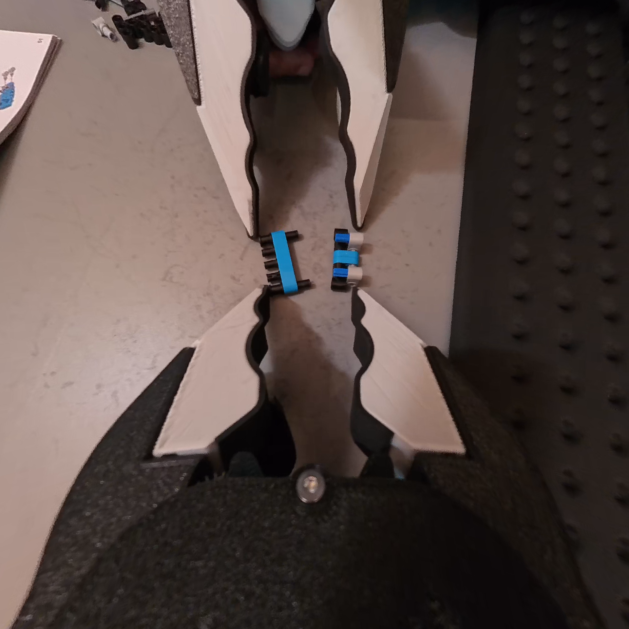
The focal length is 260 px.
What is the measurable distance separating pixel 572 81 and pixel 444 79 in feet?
0.27

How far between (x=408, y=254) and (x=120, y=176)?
0.621 ft

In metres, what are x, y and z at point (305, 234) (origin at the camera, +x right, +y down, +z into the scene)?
(-0.005, -0.050, 0.165)

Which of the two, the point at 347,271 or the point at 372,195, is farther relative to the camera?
the point at 372,195

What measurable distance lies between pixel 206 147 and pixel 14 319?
0.15 metres

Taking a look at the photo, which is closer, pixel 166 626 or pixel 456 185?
pixel 166 626

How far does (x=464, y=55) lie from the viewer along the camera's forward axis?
208 mm

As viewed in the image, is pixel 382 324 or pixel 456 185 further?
pixel 456 185

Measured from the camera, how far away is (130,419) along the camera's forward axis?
6.8cm

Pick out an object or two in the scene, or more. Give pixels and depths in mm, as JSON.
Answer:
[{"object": "beige table", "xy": [102, 238], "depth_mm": 158}, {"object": "printed booklet", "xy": [20, 85], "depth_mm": 177}]

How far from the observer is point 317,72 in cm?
19.7

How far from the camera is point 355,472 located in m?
0.13

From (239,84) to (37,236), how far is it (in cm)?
14.6

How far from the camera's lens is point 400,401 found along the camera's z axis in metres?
0.07

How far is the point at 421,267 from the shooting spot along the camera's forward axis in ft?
0.54

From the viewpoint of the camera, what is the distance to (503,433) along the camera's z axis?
0.07 meters

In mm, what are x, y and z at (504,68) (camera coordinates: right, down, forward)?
(131, -171, 183)

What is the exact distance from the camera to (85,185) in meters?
0.17
